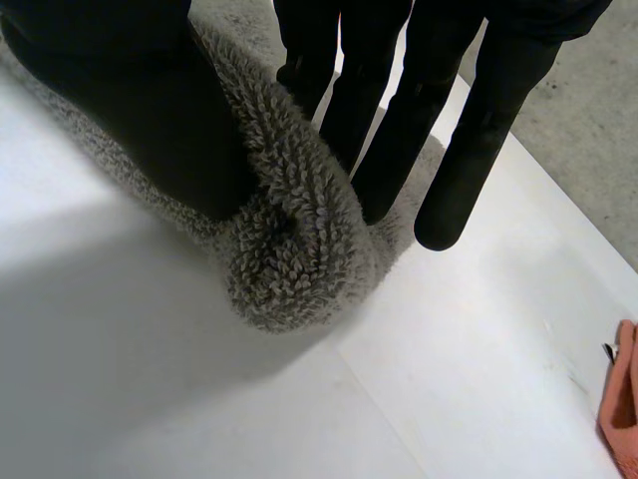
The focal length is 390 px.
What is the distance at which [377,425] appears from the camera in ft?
0.497

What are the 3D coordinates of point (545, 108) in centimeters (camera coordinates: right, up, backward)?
(32.3, 17.9, -54.6)

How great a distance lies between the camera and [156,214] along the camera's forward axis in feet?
0.472

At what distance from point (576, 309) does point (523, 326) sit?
4.17 inches

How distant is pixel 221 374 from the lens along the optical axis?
128 millimetres

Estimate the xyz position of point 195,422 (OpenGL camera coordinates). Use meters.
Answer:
(-0.035, -0.055, -0.116)

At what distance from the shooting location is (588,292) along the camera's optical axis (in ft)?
1.205

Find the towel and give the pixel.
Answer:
[298, 239]

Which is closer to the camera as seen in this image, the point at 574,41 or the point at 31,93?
the point at 31,93

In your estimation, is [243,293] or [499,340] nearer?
[243,293]

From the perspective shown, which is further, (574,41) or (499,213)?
(574,41)

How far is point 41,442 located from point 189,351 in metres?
0.043

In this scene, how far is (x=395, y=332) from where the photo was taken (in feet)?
0.608

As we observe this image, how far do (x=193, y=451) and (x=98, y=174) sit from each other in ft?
0.325

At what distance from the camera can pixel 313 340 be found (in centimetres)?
15.6

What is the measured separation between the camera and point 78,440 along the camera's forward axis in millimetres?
100

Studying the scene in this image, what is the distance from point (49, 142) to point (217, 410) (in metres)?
0.109

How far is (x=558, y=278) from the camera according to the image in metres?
0.343
